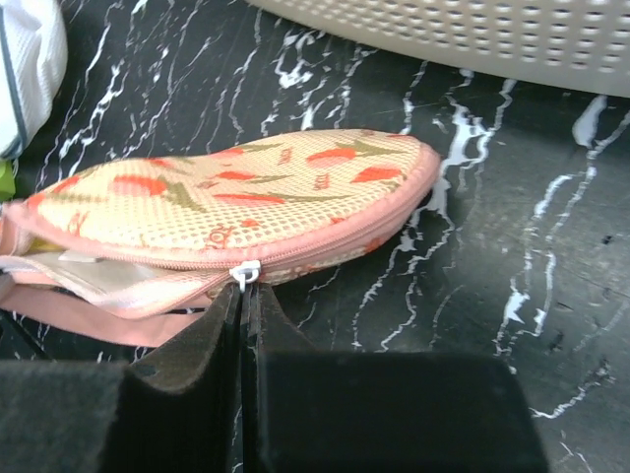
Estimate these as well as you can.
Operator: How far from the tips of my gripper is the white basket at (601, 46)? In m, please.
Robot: 0.168 meters
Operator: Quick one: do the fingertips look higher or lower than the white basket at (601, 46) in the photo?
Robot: lower
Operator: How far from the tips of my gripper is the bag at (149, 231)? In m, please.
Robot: 0.041 meters
